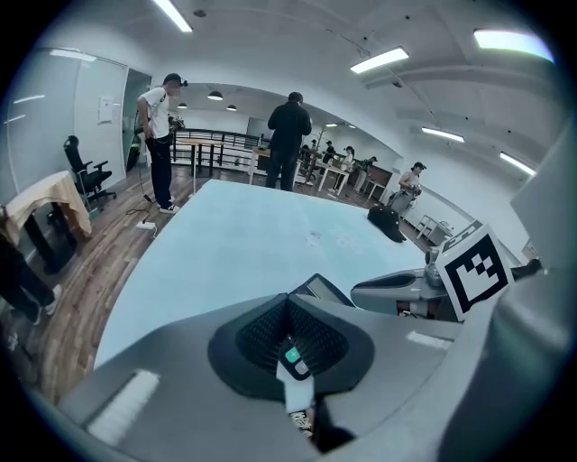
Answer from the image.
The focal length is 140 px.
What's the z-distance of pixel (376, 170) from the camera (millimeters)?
approx. 4858 mm
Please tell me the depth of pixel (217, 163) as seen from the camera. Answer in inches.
approx. 129.7 in
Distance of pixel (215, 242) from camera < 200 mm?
no
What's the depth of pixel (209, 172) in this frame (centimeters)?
approx. 264.7 cm
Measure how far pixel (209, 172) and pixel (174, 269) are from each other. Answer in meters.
approx. 3.132 m
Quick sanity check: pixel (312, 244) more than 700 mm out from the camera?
no
